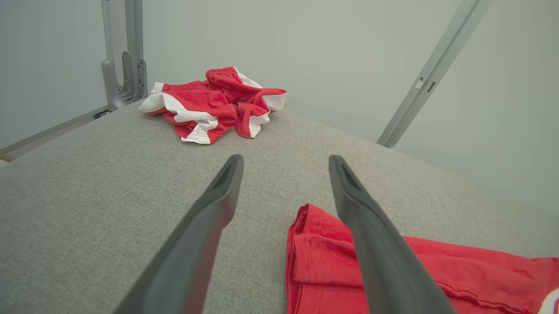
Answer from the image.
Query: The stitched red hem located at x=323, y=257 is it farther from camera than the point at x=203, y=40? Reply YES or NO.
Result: NO
